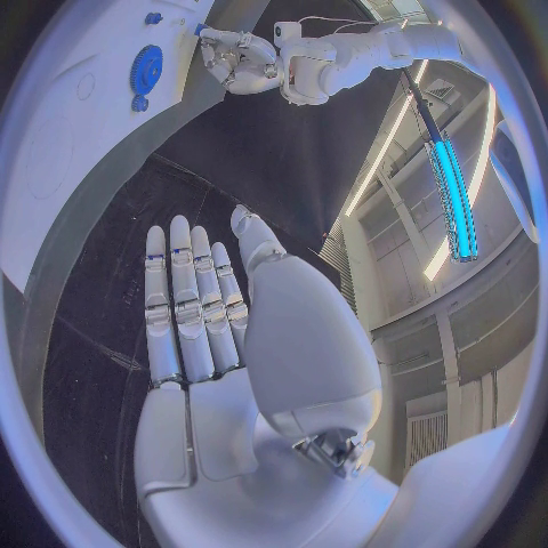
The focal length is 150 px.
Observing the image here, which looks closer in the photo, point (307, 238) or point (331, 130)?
point (331, 130)

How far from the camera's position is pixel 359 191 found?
7.259 feet

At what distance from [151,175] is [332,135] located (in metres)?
1.197

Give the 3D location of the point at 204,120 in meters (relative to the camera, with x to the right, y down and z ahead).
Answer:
(-0.356, -0.680, 0.651)

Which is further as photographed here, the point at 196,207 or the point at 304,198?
the point at 304,198

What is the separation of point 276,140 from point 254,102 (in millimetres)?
237

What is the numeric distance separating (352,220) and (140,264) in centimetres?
286.8

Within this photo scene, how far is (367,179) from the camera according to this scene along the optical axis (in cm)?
204.0

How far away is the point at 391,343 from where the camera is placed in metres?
1.790

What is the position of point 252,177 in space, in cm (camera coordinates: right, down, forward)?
(-10.2, -47.8, 88.6)

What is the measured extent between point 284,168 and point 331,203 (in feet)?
1.555

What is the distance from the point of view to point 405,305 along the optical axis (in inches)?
72.95

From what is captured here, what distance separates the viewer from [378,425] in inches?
44.22

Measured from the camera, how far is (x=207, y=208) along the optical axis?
0.784 meters

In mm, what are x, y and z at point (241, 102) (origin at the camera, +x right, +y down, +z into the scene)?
(-155, -769, 652)

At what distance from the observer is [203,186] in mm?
829

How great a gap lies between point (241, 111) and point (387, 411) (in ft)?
8.949

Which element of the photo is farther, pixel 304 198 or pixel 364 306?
pixel 364 306

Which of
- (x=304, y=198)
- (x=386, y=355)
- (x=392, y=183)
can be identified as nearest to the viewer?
(x=304, y=198)

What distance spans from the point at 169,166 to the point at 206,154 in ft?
0.795

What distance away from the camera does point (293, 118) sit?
76.9 cm

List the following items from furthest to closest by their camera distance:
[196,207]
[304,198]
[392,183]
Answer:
[392,183] > [304,198] > [196,207]

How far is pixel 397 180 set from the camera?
214.6 centimetres
